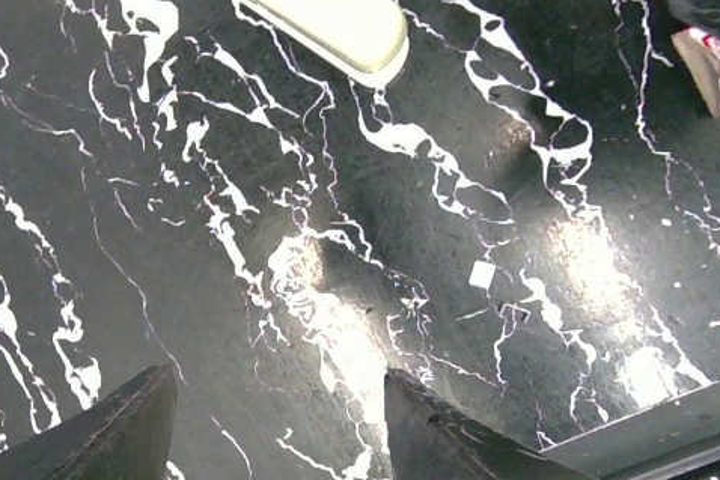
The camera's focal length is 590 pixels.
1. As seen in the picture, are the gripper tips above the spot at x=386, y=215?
no
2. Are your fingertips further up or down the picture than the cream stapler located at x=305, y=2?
down
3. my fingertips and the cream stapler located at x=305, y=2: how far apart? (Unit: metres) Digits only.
0.168
